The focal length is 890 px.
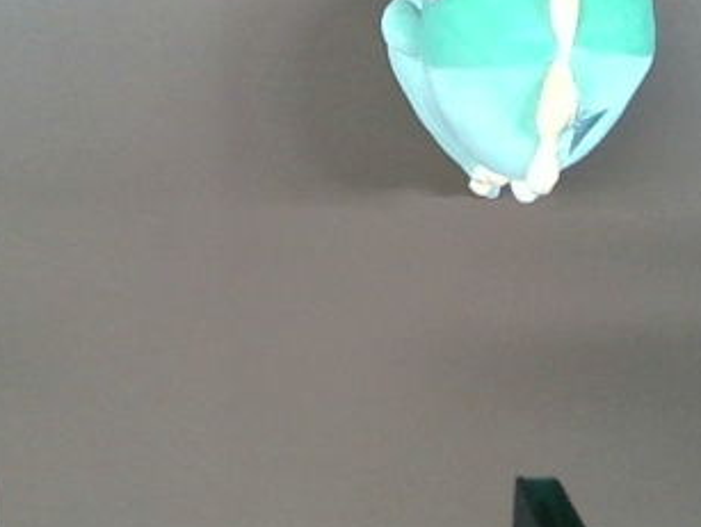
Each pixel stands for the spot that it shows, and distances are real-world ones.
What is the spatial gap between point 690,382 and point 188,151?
1.162 ft

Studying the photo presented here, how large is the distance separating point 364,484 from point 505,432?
0.100 m

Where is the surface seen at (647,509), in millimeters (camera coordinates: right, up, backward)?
(195, -161, -606)

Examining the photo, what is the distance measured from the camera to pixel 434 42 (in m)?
0.388

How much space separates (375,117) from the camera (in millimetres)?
544

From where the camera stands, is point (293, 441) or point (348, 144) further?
point (293, 441)

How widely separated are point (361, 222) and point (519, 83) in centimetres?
21.1

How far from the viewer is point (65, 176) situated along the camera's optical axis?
552 mm

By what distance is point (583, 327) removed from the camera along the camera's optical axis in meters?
0.576

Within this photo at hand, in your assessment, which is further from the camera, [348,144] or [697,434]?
[697,434]

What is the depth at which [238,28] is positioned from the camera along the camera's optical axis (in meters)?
0.530

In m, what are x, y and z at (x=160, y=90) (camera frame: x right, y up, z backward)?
(-0.118, 0.108, -0.539)

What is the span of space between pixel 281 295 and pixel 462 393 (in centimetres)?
13.4

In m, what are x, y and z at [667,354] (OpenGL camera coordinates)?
(0.203, -0.057, -0.581)

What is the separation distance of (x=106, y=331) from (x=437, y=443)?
0.750 ft

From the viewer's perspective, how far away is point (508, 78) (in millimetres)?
365

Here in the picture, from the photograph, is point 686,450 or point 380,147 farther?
point 686,450

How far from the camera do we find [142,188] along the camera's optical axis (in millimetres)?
554

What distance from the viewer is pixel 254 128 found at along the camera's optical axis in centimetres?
54.5

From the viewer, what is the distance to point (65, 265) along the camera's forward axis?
1.859 ft

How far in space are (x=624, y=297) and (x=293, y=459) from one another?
0.239 metres
